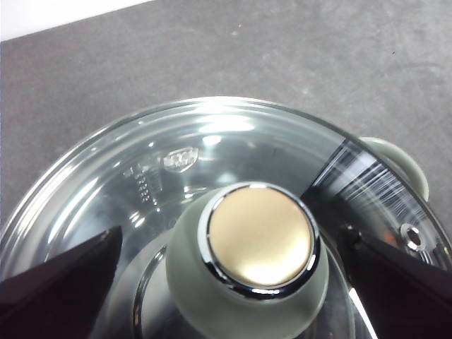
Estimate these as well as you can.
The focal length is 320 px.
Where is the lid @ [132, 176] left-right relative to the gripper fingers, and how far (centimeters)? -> 6.5 centimeters left
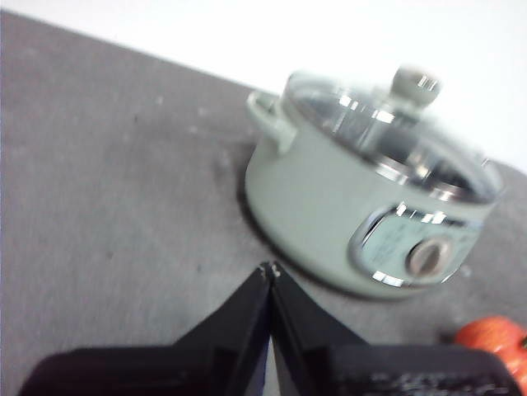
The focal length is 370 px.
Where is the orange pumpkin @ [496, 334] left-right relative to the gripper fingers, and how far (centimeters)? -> 20.0 centimeters right
